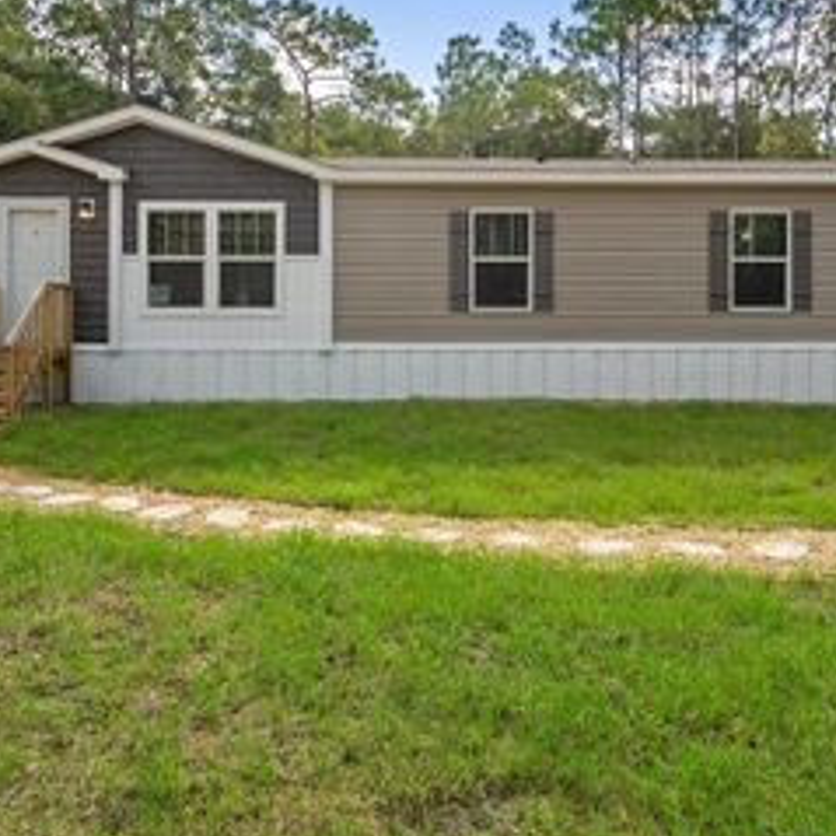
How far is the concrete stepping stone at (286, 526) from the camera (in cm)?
492.6
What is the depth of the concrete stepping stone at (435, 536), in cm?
472.3
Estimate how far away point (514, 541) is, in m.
4.66
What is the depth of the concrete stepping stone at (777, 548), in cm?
445.3
